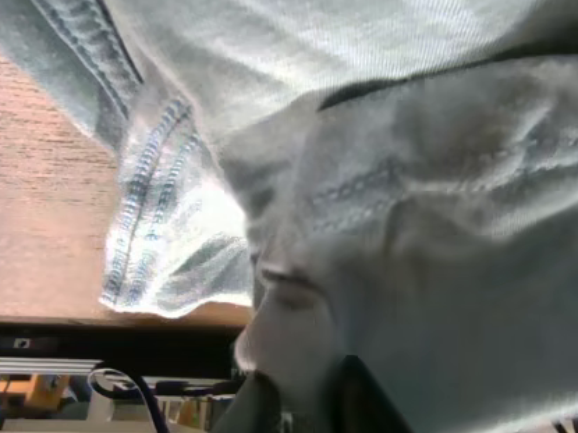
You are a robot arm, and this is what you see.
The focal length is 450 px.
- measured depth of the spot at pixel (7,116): 114mm
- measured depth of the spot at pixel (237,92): 94mm
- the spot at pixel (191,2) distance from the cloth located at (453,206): 81mm
